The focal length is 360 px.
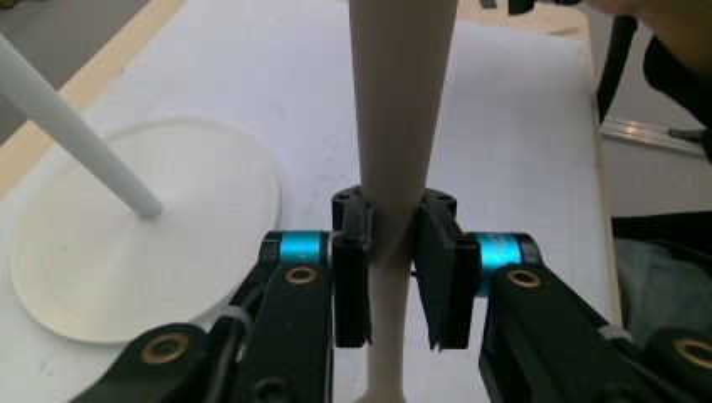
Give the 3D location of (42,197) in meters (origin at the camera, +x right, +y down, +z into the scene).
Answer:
(-0.259, -0.002, 0.300)

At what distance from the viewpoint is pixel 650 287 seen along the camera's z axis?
386 mm

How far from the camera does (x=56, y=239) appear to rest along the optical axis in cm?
28.0

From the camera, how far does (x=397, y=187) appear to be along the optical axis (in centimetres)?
8.8

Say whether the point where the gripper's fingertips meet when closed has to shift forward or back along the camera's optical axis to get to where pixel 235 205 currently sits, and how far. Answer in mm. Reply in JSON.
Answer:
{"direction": "forward", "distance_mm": 184}

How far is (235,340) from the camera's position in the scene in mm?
60

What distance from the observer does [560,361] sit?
0.05 meters

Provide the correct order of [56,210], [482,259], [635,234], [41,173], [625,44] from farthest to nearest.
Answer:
[635,234] > [625,44] > [41,173] > [56,210] > [482,259]

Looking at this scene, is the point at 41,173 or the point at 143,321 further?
the point at 41,173

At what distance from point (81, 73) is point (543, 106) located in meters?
0.53

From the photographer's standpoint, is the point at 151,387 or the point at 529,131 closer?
the point at 151,387

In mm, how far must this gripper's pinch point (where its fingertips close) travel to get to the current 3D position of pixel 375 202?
21

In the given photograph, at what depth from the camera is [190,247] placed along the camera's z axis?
277 mm

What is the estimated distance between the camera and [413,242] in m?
0.10

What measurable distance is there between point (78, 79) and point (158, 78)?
0.11 metres

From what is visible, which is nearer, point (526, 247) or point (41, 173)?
point (526, 247)

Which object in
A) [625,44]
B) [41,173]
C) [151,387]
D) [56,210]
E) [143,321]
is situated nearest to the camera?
[151,387]

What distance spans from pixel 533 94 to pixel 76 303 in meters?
0.45

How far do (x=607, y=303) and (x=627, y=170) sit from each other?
1108mm

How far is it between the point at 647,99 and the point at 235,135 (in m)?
1.50

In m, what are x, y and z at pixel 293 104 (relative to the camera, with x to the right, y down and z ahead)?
(-0.063, -0.098, 0.374)

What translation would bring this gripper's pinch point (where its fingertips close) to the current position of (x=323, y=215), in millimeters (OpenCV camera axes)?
(-37, 6, 192)

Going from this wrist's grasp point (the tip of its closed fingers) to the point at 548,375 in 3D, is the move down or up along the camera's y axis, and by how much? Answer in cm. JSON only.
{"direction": "down", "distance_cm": 1.7}

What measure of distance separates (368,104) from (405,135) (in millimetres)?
10

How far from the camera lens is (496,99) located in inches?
14.87

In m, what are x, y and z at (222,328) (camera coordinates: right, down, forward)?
(-0.022, 0.022, 0.061)

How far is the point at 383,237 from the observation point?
0.328 ft
